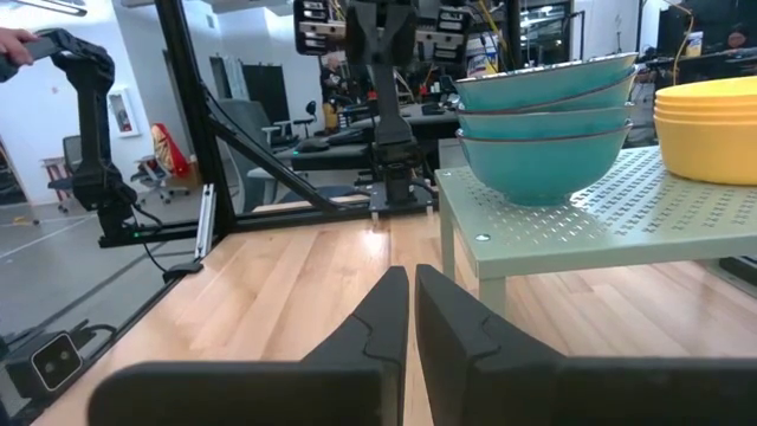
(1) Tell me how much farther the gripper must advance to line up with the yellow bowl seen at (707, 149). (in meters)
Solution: 0.173 m
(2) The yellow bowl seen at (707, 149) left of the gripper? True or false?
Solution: false
